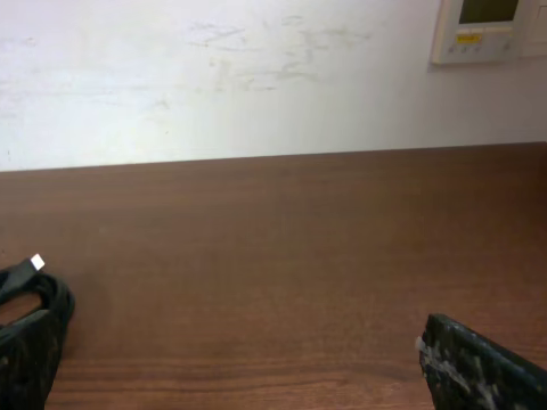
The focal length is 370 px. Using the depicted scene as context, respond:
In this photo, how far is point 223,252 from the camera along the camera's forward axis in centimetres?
40.4

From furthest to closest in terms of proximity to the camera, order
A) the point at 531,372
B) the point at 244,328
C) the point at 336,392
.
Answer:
the point at 244,328 → the point at 336,392 → the point at 531,372

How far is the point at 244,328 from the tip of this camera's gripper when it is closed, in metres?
0.230

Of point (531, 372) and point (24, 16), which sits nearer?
point (531, 372)

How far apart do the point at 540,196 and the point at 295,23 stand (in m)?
0.406

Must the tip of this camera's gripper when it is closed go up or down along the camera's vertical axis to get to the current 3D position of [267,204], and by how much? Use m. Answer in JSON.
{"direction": "up", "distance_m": 0.035}

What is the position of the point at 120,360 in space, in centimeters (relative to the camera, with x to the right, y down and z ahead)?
(-12.1, 12.3, 28.1)

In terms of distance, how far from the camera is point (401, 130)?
2.096 ft

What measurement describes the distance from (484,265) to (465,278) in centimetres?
3.4

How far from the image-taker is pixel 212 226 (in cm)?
44.7

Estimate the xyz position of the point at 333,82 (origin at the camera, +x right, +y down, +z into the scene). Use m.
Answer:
(0.092, -0.191, 0.584)

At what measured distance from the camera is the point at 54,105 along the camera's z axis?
0.543 meters

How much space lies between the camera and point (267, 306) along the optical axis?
33.4 cm

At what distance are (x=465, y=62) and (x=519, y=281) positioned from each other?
36.6 centimetres

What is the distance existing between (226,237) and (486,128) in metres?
0.502

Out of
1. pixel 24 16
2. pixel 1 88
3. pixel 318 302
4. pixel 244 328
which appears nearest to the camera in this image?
pixel 244 328

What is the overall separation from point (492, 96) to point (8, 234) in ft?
2.439

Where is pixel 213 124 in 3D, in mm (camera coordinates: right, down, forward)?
(-98, -130, 592)

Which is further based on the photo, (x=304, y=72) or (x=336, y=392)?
(x=304, y=72)

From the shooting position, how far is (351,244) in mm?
419

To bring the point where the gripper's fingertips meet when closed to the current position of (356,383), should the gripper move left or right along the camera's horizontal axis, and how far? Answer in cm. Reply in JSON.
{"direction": "right", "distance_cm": 6.7}

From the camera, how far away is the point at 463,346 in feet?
0.270

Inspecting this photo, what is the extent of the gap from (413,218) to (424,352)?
1.275 ft

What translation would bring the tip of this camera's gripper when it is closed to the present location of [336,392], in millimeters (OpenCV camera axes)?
(53, 98, 171)

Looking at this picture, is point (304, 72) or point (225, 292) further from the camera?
point (304, 72)

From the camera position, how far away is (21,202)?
1.624 ft

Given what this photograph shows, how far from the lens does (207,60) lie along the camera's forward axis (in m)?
0.544
